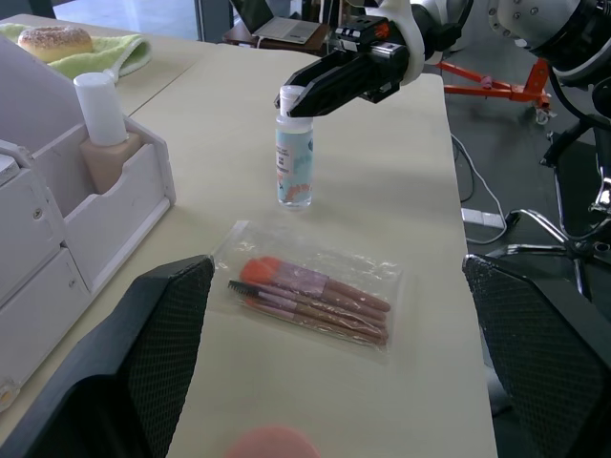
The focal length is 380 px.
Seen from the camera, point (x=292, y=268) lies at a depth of 29 centimeters.
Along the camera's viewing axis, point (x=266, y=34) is 136 centimeters out.
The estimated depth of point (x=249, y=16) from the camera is 136 centimeters.
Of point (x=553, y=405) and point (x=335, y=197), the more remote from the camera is point (x=335, y=197).
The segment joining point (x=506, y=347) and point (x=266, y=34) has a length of 148 centimeters.
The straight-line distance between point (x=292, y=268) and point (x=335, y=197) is 10 centimeters.
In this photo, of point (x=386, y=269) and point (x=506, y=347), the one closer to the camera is point (x=506, y=347).
